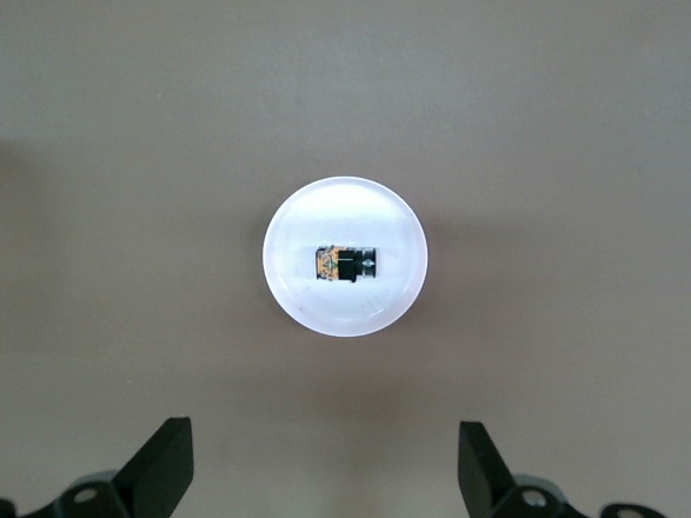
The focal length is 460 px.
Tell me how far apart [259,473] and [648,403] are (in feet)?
1.66

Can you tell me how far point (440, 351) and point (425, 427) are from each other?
10.6 cm

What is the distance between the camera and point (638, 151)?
486 millimetres

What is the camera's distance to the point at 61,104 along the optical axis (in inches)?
19.82

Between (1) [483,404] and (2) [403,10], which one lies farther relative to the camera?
(1) [483,404]

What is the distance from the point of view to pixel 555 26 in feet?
1.52

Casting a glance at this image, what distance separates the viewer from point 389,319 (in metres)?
0.53

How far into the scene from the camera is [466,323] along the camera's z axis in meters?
0.54

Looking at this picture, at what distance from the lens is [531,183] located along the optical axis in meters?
0.50

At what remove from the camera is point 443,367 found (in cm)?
55.2

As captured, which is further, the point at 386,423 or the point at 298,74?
the point at 386,423

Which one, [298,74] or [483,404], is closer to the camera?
[298,74]

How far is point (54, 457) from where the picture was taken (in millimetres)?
606

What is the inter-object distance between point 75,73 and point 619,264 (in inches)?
25.18

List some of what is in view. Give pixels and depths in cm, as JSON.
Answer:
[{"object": "switch", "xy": [344, 265], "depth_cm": 50.1}]

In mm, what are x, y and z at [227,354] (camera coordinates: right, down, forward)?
(-144, 118, 562)

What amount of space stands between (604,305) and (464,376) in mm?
185

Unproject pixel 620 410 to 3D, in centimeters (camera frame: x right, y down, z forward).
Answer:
(34.6, 19.0, 55.4)
